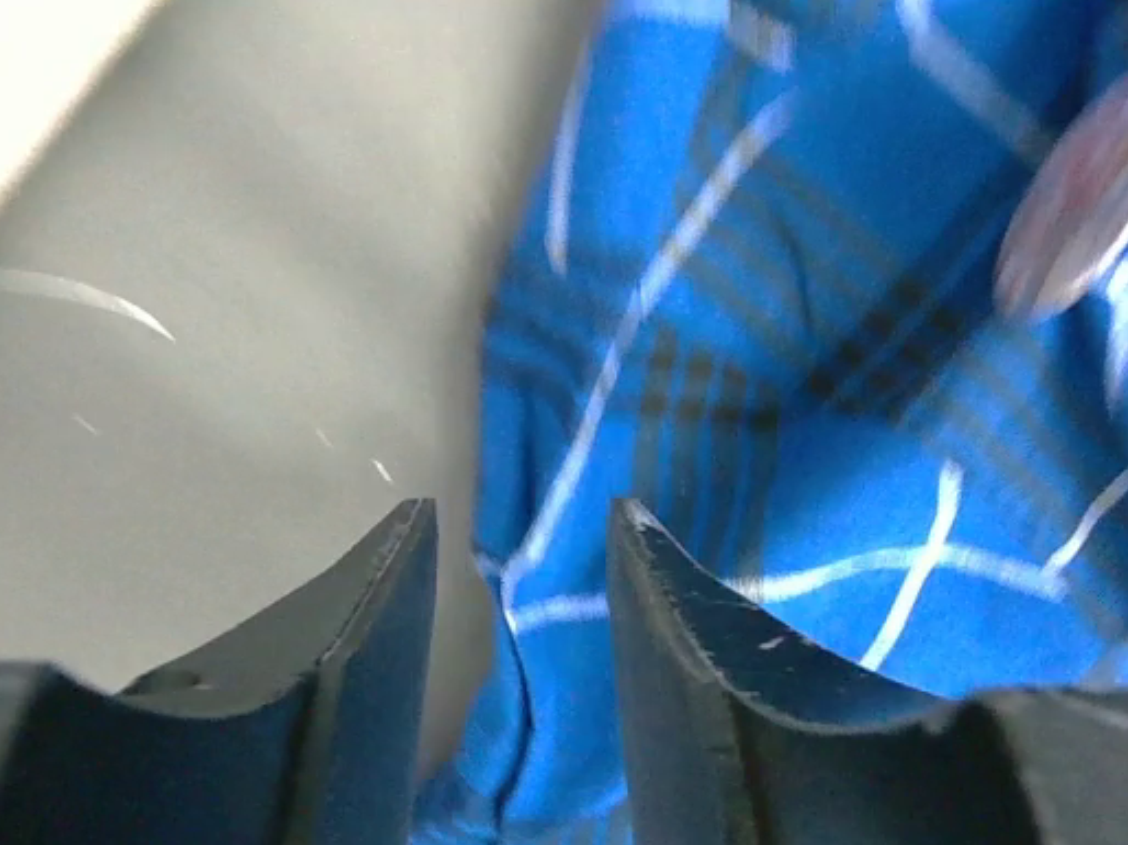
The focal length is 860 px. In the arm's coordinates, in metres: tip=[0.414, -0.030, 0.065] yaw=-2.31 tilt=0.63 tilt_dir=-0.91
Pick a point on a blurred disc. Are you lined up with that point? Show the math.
Blurred disc: pixel (1096, 189)
Going straight down, the gripper lands at: (493, 444)
Offset right in the picture ≈ 0.113 m
Offset up in the picture ≈ 0.056 m
Picture right, in the arm's axes = (cos(yaw), sin(yaw)) = (cos(-2.31), sin(-2.31)) = (-0.674, -0.739)
Picture up, in the arm's axes = (-sin(yaw), cos(yaw)) = (0.739, -0.674)
Move = offset right × picture right + offset up × picture up = 0.113 × (-0.674, -0.739) + 0.056 × (0.739, -0.674) = (-0.035, -0.121) m
New position = tip + move = (0.414, -0.030) + (-0.035, -0.121) = (0.379, -0.151) m
Distance to move = √((-0.035)² + (-0.121)²) = 0.126 m
Lined up (within 0.02 m)? 0.126 ≥ 0.02, so no
